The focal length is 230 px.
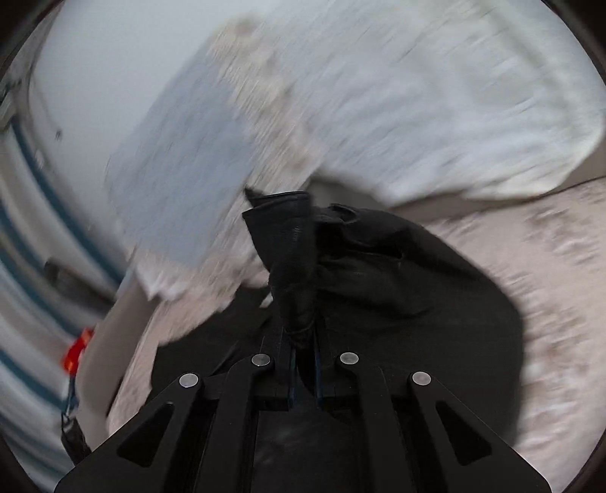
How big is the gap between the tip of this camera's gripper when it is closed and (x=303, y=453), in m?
0.201

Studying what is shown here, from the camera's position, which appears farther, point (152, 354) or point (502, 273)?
point (152, 354)

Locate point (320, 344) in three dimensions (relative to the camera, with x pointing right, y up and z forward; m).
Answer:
(0.007, -0.033, 0.081)

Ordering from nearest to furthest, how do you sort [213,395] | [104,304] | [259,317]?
[213,395]
[259,317]
[104,304]

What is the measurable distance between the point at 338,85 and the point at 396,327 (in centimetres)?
34.2

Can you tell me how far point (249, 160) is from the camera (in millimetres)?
394

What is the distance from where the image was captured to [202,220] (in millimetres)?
483

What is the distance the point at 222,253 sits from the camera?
1.661ft

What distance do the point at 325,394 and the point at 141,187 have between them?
2.221ft

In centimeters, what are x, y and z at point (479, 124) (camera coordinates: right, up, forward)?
(25.5, 18.7, 22.1)

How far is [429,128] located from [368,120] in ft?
0.309

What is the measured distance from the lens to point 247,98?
339mm

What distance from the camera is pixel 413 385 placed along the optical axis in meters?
0.056

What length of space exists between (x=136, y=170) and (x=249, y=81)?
15.76 inches

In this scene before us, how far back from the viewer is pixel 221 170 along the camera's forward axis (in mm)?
417

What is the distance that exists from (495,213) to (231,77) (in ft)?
1.740

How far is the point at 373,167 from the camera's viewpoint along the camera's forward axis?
33.9 cm

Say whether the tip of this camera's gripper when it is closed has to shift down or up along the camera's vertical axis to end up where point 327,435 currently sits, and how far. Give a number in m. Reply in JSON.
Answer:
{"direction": "down", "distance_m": 0.167}

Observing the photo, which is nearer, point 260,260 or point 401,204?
point 401,204

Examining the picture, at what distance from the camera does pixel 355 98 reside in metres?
0.291

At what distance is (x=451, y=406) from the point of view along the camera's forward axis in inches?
1.75

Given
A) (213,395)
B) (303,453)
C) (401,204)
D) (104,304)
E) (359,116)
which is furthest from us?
(104,304)

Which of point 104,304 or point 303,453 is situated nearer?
point 303,453

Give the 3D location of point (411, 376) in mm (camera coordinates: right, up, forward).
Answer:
(34, -38, 60)

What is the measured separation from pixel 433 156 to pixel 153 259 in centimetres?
76.0

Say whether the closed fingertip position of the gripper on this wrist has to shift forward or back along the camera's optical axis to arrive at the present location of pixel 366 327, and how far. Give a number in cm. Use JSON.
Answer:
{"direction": "forward", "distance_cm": 3.6}

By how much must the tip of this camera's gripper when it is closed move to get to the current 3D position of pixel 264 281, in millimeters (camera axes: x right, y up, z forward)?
(-78, -21, 360)
